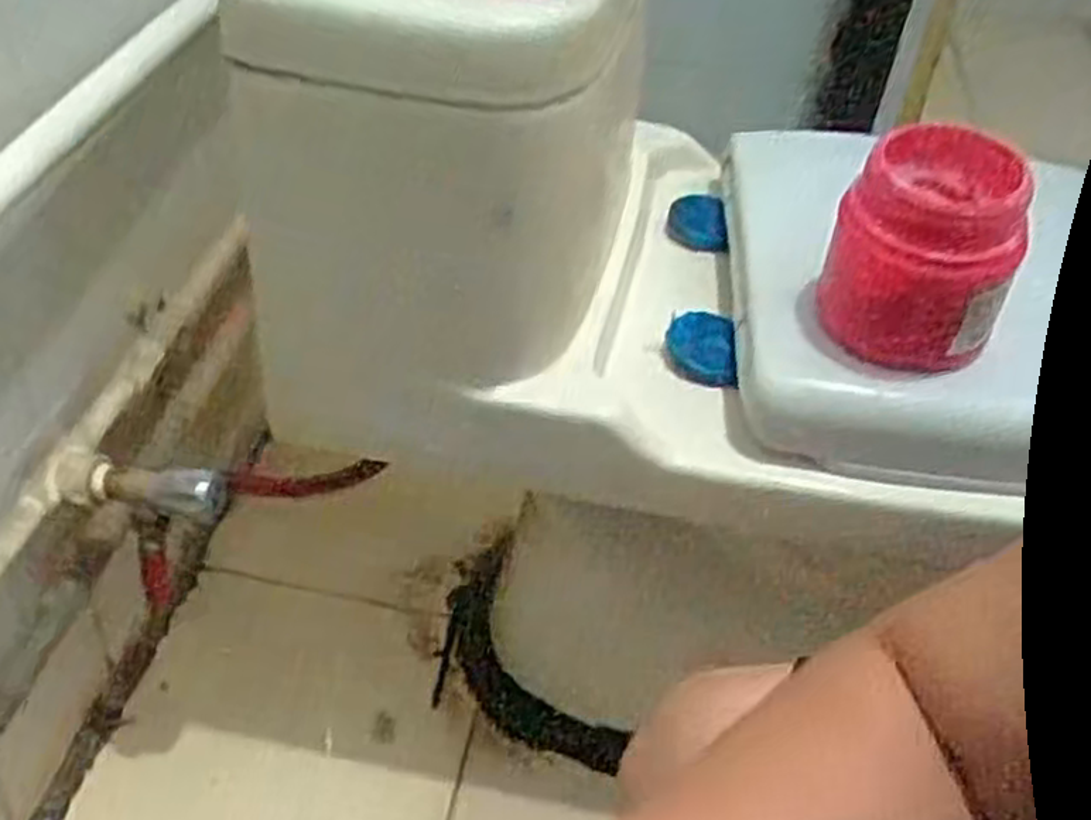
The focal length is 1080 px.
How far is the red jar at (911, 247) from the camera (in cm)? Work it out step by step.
Edge pixels: (959, 126), (895, 370)
Real span ≈ 14.3 cm
Span in pixels = sqrt((959 - 895)^2 + (370 - 126)^2) = 252 px
Distance = focal length * real span / span in pixels = 1080 * 14.3 / 252 = 61.3 cm
